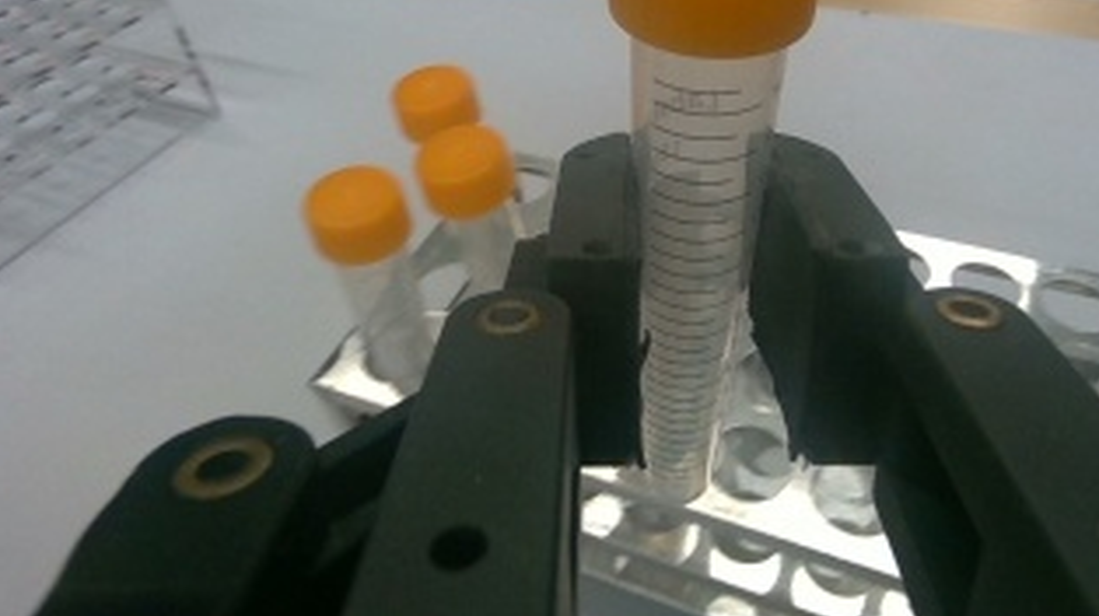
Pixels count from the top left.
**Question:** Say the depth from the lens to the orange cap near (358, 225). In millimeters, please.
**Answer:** 155 millimeters

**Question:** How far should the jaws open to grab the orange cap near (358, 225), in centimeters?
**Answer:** 1.9 centimeters

